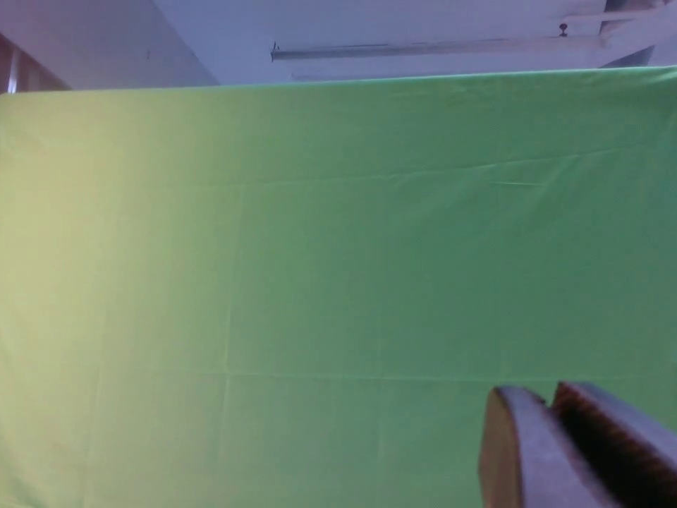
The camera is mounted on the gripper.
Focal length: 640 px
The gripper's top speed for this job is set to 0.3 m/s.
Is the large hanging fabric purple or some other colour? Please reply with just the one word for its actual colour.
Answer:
Green
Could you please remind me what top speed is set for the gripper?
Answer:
The gripper's top speed is set to 0.3 m/s.
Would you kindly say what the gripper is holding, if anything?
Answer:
The gripper does not appear to be holding anything.
how far away is the spot at (x=364, y=376) from the spot at (x=635, y=200)
Give it in centimeters.
Answer:
35.2
Taking depth into account, what's the distance between the spot at (x=144, y=478) and the spot at (x=338, y=412) in centimeters?
Answer:
25.8
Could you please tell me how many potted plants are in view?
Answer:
There are no potted plants in view.
How far is it from the spot at (x=444, y=325) over to the green drape at (x=305, y=281) in centimeters?
Answer:
17.7
does the spot at (x=340, y=153) exceed 190cm in distance from the camera
Reply YES or NO.
Answer:
NO
